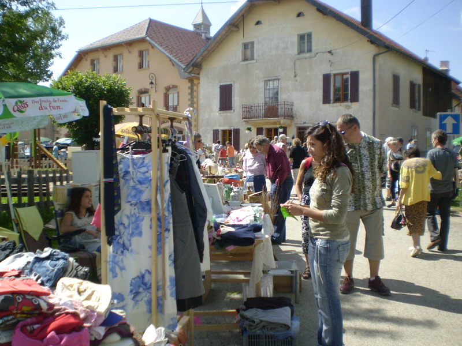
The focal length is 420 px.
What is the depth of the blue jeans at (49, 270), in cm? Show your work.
Edges: (64, 252), (43, 285)
Physical span: about 24.2 cm
Apparent span = sqrt((64 - 43)^2 + (285 - 252)^2) = 39 px
Depth = focal length * physical span / apparent span = 420 * 24.2 / 39 = 260.6 cm
